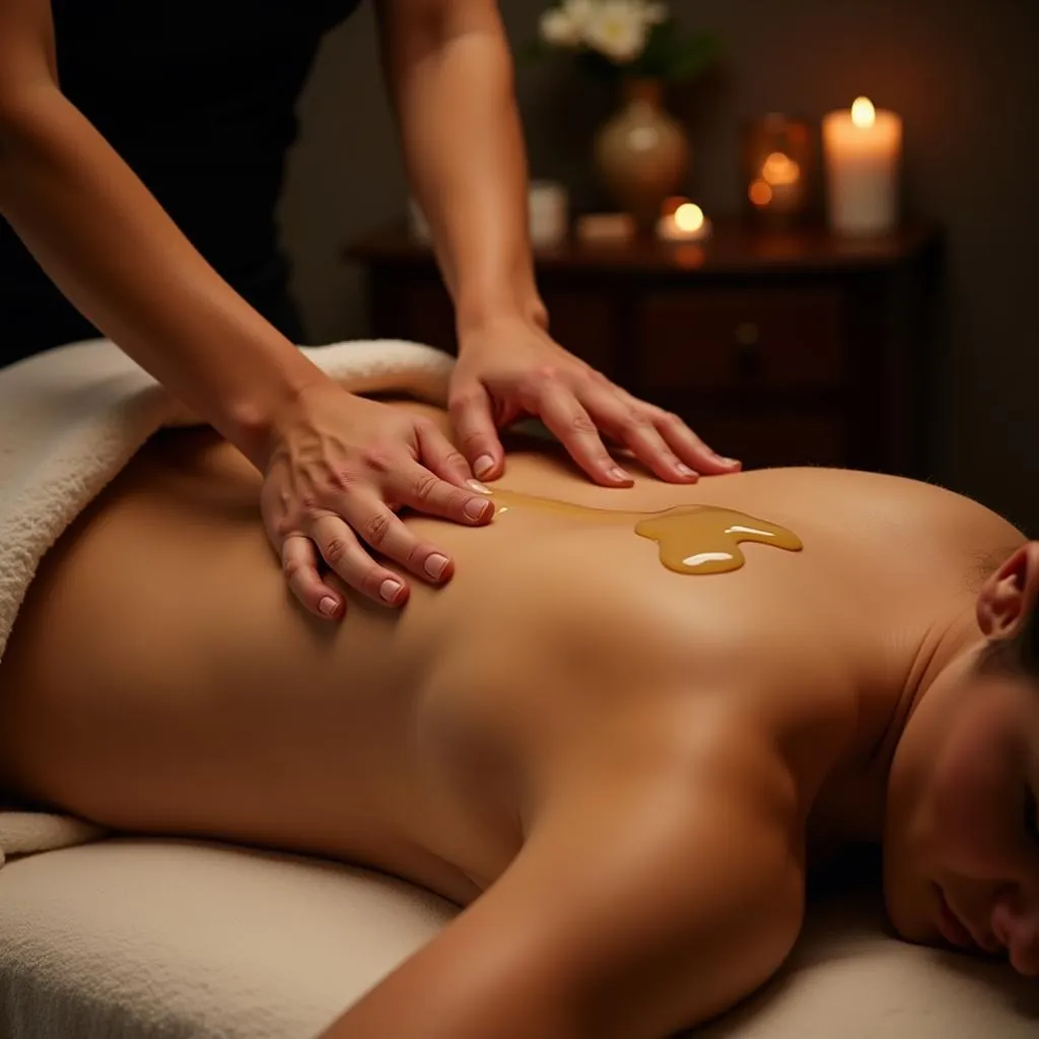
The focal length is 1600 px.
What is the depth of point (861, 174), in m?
2.973
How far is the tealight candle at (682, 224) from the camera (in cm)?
297.1
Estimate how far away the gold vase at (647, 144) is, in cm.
310.4
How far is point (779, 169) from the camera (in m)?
3.068
